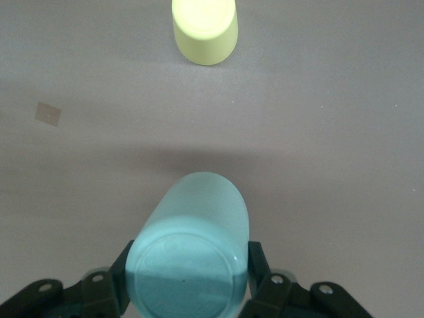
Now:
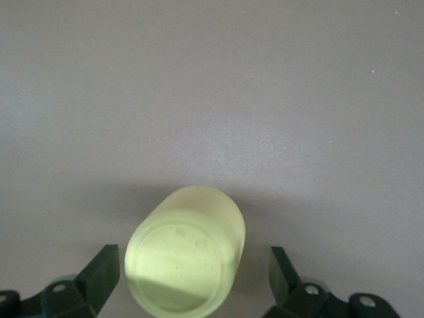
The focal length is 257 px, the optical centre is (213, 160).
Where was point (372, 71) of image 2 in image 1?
out of view
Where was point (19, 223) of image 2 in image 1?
[80, 46]
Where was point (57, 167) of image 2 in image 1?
[97, 0]
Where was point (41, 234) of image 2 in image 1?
[97, 51]
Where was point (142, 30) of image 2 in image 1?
out of view
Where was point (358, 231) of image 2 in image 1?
[311, 17]
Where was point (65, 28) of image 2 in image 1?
out of view
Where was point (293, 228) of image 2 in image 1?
[268, 21]
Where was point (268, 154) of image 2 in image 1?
out of view
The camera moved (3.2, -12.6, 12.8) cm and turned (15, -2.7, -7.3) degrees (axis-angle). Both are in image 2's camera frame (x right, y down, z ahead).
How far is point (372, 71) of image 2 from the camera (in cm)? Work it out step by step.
Same point in image 1: out of view, so can't triangulate
Estimated depth ≈ 21.0 cm
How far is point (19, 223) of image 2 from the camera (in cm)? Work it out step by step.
Same point in image 1: (80, 46)
Lens distortion: small
Corrected for the turn = (80, 46) rotated by (-15, 2.7, 7.3) degrees = (115, 108)
Disparity in y = 108 − 223 = -115 px
Pixels from centre = 108 − 160 = -52 px
Depth = (focal length × move down − pixels from centre × move ahead) / disparity = (257 × (-12.6) − (-52) × 12.8) / (-115) = (-3238.2 − (-665.6)) / (-115) = -2572.6 / (-115) = 22.4 cm
